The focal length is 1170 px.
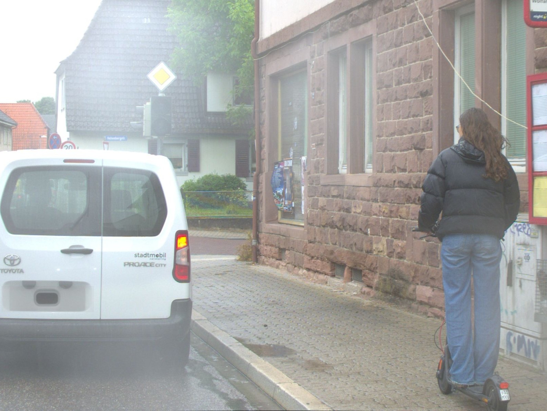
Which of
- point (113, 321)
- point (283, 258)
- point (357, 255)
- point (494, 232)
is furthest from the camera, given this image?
point (283, 258)

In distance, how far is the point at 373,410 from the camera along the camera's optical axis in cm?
751

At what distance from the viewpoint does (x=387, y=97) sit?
44.0 ft

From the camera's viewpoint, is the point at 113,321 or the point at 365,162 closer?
the point at 113,321

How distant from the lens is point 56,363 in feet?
28.9

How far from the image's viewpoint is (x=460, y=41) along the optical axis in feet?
37.8

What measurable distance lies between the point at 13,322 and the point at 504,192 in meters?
3.91

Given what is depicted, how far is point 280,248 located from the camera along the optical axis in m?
18.9

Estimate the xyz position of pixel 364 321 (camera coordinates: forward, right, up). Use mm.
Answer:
(11881, 922, -1163)

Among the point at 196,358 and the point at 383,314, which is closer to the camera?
the point at 196,358

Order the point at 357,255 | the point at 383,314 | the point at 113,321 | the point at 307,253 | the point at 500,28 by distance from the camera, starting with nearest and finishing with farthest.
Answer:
1. the point at 113,321
2. the point at 500,28
3. the point at 383,314
4. the point at 357,255
5. the point at 307,253

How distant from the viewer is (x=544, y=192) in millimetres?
8309

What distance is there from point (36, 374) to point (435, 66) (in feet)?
17.3

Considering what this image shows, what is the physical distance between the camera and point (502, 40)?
412 inches

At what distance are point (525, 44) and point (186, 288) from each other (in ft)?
12.4

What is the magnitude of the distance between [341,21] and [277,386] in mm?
7623

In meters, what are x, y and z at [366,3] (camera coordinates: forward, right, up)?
(14.03, 1.11, 2.40)

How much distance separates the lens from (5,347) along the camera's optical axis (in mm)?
8734

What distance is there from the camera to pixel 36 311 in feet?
28.8

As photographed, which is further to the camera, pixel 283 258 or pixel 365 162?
pixel 283 258

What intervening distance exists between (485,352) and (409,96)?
6.00 metres

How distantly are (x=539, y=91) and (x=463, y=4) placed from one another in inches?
74.7

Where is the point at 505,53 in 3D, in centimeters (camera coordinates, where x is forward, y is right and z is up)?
(1049, 208, 135)
